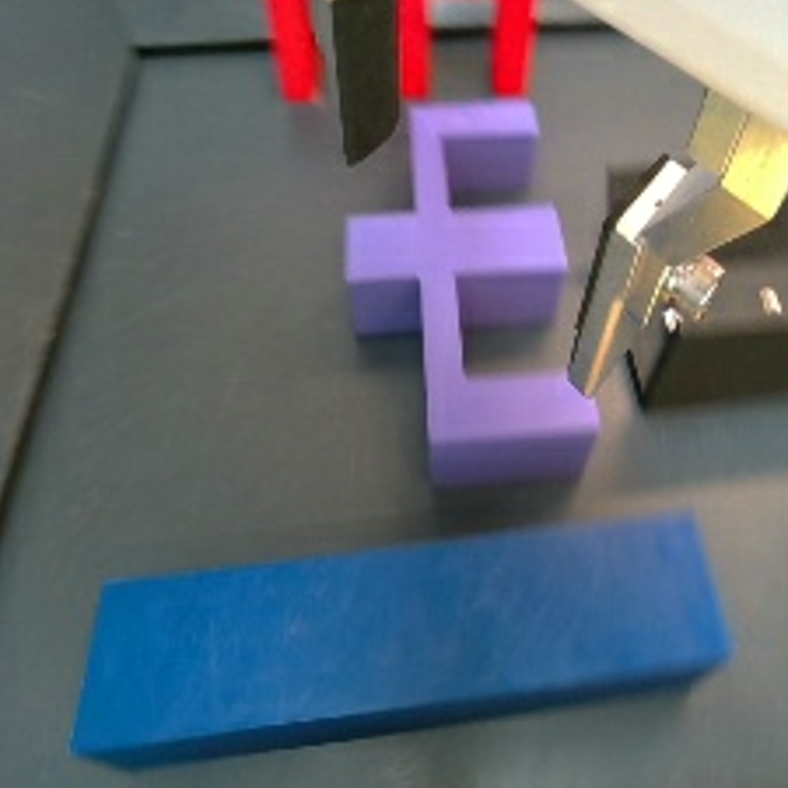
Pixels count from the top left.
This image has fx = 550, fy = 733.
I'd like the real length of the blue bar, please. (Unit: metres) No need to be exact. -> The estimate for the length of the blue bar is 0.20 meters.
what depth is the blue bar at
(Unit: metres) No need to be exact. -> The estimated depth of the blue bar from the camera is 0.17 meters.
